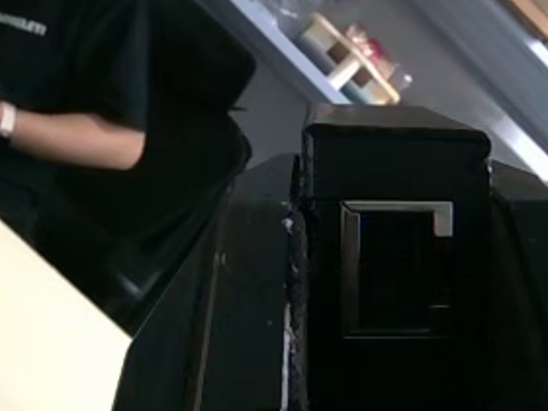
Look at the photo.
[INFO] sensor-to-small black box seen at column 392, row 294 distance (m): 0.083
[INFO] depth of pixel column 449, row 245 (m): 0.083
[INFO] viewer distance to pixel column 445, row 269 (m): 0.083
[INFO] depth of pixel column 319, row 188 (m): 0.084
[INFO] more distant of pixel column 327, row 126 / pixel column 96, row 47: pixel column 96, row 47
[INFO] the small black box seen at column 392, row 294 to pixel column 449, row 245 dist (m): 0.008
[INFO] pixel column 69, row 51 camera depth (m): 1.087
